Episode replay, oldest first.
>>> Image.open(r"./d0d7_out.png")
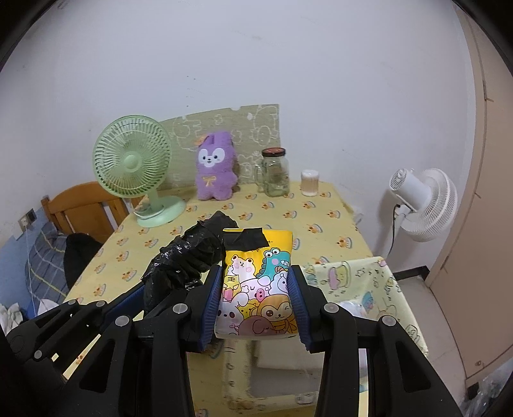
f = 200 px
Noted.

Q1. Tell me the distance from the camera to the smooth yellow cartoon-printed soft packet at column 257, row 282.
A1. 0.110 m

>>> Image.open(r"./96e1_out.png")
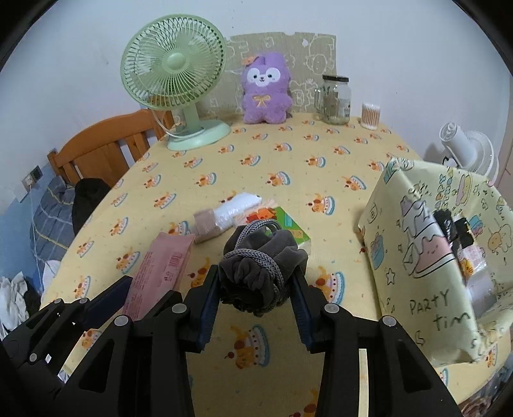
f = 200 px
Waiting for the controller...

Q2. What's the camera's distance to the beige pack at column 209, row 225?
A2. 0.219 m

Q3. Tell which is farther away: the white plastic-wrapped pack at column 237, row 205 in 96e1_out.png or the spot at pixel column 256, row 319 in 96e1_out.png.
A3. the white plastic-wrapped pack at column 237, row 205 in 96e1_out.png

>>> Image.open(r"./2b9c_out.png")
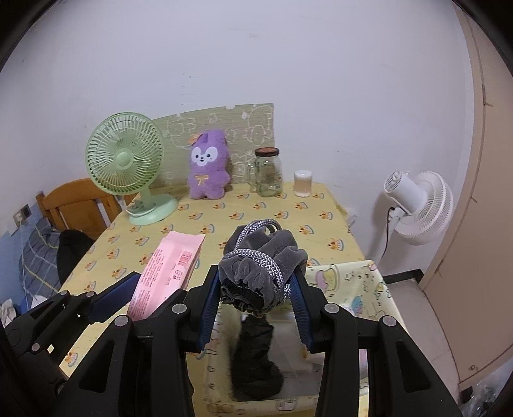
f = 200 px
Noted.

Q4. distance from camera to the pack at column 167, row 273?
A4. 0.134 m

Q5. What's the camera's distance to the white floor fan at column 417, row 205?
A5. 0.505 m

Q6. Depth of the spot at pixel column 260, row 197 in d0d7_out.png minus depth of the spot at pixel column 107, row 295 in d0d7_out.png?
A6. 0.298 m

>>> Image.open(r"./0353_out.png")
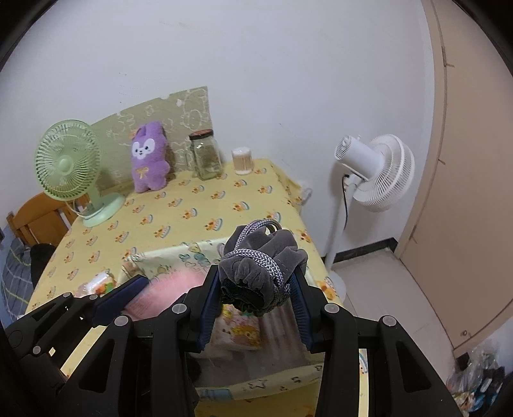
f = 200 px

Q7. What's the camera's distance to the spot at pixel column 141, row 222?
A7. 0.426 m

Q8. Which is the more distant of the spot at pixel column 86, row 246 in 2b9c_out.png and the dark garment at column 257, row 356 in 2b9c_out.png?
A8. the spot at pixel column 86, row 246 in 2b9c_out.png

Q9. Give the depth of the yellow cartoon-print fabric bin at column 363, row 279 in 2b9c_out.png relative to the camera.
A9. 0.226 m

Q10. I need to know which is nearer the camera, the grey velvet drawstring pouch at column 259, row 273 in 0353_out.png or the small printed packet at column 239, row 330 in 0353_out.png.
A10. the grey velvet drawstring pouch

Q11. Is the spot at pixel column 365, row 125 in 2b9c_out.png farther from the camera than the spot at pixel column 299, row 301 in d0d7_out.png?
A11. yes

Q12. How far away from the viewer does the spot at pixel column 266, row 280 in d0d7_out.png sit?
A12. 0.110 m

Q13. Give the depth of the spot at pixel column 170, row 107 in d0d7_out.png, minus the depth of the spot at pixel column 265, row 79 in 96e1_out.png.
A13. 0.134 m

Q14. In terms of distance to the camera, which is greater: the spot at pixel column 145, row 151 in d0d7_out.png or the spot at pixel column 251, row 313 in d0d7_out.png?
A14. the spot at pixel column 145, row 151 in d0d7_out.png

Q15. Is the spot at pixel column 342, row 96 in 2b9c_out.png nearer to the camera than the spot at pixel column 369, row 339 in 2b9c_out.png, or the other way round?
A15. the spot at pixel column 369, row 339 in 2b9c_out.png

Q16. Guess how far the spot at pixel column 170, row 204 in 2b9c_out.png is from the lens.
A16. 0.575 m

